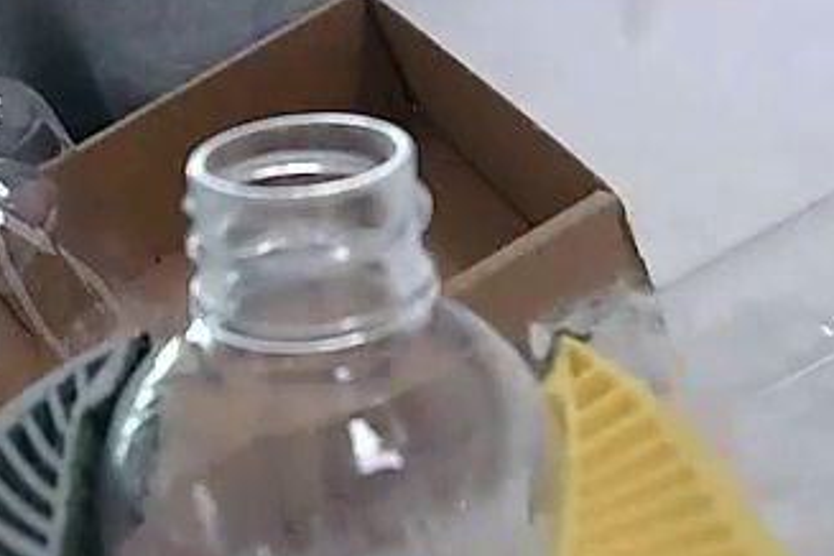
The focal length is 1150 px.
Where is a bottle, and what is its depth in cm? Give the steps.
Location: (327, 468)
Endpoints: (108, 450), (544, 450)
Size in the image = 544 - 108 = 436 px
Actual size ≈ 3.9 cm
Depth = focal length * actual size / size in the image = 1150 * 3.9 / 436 = 10.3 cm
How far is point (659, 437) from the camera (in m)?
0.10
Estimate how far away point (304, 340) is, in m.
0.10
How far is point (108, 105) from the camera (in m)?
0.49
